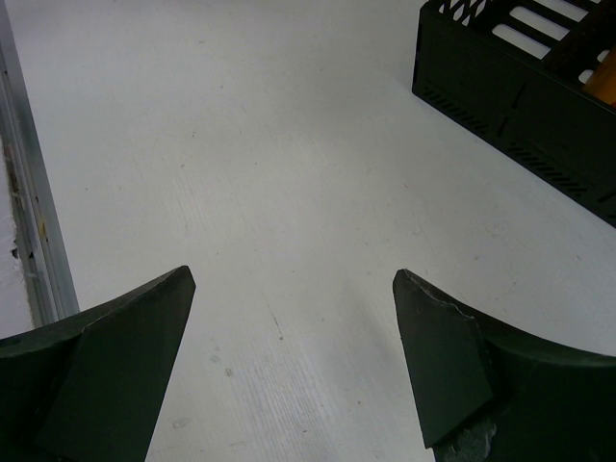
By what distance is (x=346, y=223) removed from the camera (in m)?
0.306

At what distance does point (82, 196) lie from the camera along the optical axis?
36.4 cm

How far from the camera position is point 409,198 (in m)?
0.302

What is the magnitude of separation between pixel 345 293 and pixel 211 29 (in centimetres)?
31.2

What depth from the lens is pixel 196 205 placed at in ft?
1.106

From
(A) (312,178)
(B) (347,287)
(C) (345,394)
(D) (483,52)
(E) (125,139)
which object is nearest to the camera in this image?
(D) (483,52)

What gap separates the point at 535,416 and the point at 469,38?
24.7cm

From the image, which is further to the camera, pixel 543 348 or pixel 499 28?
pixel 499 28

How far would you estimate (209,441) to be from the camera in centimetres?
27.6

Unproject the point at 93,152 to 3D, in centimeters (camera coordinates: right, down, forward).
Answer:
(-21.7, -8.5, 37.8)

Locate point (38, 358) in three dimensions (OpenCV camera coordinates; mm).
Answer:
(-48, 22, 66)

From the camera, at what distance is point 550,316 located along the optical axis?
259 millimetres

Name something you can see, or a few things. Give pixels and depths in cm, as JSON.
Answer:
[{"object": "metal rail", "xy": [34, 221], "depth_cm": 38.6}]

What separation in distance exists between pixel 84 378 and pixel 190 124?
1.066 feet

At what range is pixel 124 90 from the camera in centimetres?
39.4

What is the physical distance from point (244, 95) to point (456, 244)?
237 millimetres

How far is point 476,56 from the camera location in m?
0.245

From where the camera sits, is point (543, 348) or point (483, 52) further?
point (483, 52)
